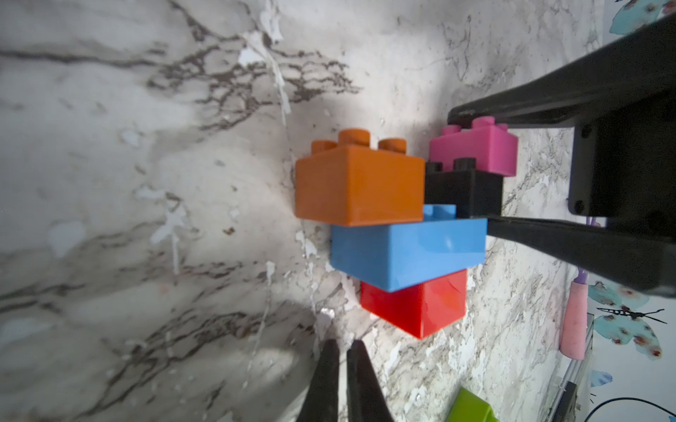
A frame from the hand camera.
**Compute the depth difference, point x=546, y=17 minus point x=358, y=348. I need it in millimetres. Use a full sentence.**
Depth-wise, point x=546, y=17 exceeds point x=358, y=348 by 143 mm.

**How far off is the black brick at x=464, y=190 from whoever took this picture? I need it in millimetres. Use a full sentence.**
The camera is separated from the black brick at x=464, y=190 by 93 mm.

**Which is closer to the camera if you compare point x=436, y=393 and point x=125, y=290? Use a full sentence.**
Of point x=436, y=393 and point x=125, y=290, the one in front from the camera's view is point x=125, y=290.

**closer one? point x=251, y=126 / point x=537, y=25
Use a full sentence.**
Depth-wise, of point x=251, y=126 and point x=537, y=25, the nearer is point x=251, y=126.

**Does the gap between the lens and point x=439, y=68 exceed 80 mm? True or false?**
true

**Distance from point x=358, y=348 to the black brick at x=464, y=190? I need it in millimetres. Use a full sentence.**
Measured point to point, the black brick at x=464, y=190 and point x=358, y=348 are 69 mm apart.

